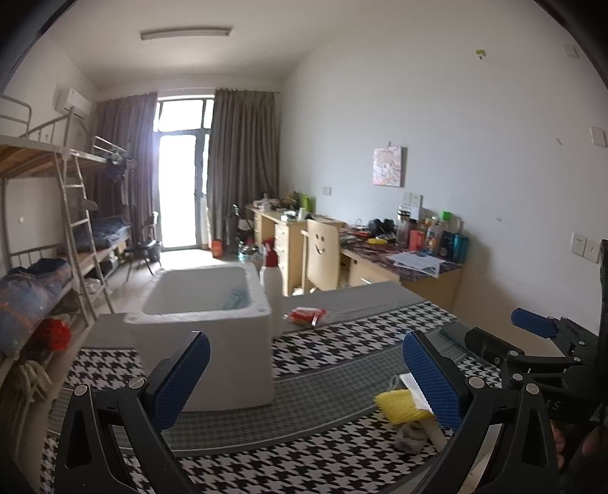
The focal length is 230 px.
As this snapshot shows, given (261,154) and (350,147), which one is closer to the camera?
(350,147)

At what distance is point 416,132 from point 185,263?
3149mm

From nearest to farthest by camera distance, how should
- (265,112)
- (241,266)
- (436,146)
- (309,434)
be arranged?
1. (309,434)
2. (241,266)
3. (436,146)
4. (265,112)

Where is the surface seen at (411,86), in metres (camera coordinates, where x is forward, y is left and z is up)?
(1.160, -0.748, 1.263)

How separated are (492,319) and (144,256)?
11.759 feet

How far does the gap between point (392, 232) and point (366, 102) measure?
1.201m

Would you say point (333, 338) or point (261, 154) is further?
point (261, 154)

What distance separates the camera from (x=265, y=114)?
3.350 metres

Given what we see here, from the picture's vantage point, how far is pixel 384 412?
0.852 ft

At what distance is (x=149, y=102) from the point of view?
95.76 inches

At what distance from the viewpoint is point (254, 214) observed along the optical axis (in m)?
3.355

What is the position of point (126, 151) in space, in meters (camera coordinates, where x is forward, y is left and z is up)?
(2.308, 2.559, 1.627)

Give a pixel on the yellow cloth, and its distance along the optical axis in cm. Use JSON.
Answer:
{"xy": [399, 407], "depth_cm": 25.9}

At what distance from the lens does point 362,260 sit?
1.074 m

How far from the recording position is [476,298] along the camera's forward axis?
103.8 cm

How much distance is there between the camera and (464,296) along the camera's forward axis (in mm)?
1109

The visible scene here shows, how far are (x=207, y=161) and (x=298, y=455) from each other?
12.820 ft

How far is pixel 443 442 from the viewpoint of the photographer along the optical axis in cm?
21.1
